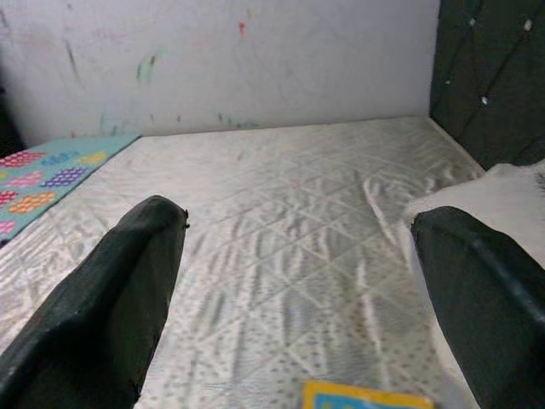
Question: What's the distance from my viewpoint to point (295, 336)?
A. 8.1 in
B. 12.8 in
C. 31.5 in
D. 20.1 in
Answer: D.

Question: Does point (67, 285) or point (400, 385) sit farther from the camera?
A. point (67, 285)
B. point (400, 385)
Answer: B.

Question: Which of point (504, 102) and point (420, 149) is at the greater distance from the camera?
A. point (504, 102)
B. point (420, 149)
Answer: B.

Question: depth of point (467, 253)
A. 3.0 in
B. 1.9 in
C. 1.2 in
D. 0.8 in
Answer: A.

Question: depth of point (456, 331)
A. 2.3 in
B. 3.2 in
Answer: B.

